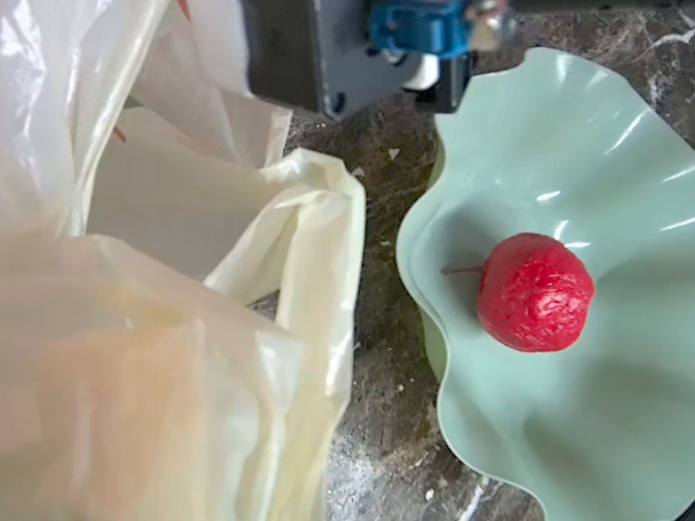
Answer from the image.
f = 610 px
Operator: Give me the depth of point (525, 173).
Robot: 39.9 cm
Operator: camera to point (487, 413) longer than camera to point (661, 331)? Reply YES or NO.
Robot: NO
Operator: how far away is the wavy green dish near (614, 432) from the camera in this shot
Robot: 38.4 cm
